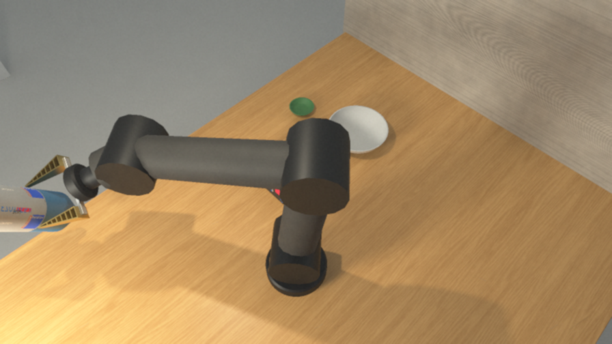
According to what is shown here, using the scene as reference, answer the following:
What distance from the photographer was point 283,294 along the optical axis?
1.03 meters

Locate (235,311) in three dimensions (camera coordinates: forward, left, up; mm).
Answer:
(1008, 157, -313)

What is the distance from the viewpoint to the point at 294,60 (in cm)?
268.2

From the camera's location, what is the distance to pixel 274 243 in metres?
0.96

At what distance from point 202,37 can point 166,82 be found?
430mm

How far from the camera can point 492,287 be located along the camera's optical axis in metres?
1.04

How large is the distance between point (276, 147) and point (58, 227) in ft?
1.82

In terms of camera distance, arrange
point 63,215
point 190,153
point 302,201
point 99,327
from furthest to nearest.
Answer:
point 99,327 > point 63,215 > point 190,153 > point 302,201

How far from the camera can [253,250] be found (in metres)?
1.10

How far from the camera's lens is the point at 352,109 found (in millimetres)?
1318

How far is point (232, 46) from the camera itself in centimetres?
275.7

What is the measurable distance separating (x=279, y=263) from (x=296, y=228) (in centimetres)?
12.8

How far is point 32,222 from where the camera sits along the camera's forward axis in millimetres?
878

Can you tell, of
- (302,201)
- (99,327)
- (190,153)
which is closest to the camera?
(302,201)

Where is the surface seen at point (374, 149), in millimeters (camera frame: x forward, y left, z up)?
(1227, -187, 62)

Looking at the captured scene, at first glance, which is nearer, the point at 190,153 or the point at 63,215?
the point at 190,153

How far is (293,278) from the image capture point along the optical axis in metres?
0.97

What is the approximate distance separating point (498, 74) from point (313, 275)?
76.0cm

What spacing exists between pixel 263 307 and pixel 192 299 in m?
0.16

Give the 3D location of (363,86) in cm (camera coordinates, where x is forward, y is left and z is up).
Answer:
(142.7, -18.3, 27.1)

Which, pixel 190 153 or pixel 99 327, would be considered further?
pixel 99 327

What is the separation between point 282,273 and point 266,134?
48.9 cm

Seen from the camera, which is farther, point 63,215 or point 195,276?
point 195,276
